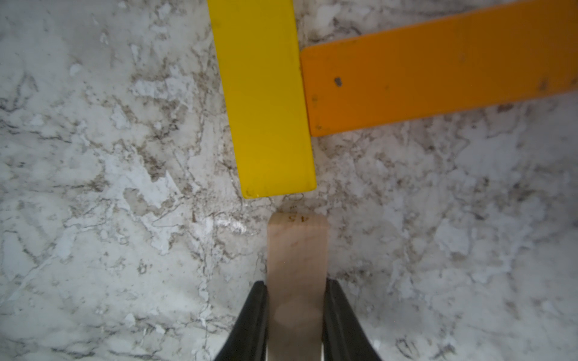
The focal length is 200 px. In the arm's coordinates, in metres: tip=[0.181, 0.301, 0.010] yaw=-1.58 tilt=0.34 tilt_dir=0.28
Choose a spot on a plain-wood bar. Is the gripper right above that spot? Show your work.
Plain-wood bar: pixel (297, 250)
Spot straight below the gripper: (291, 294)
Error right in the picture ≈ 0.004 m
Error up in the picture ≈ 0.026 m
Picture right, in the arm's axes = (cos(yaw), sin(yaw)) = (cos(-1.58), sin(-1.58)) = (-0.009, -1.000)
Picture up, in the arm's axes = (-sin(yaw), cos(yaw)) = (1.000, -0.009)
Move = error right × picture right + error up × picture up = 0.004 × (-0.009, -1.000) + 0.026 × (1.000, -0.009) = (0.026, -0.004) m
Target = tip + move = (0.181, 0.301) + (0.026, -0.004) = (0.207, 0.297) m
Length of the move = √(0.026² + (-0.004)²) = 0.026 m
Lined up (within 0.02 m)? 0.026 ≥ 0.02, so no
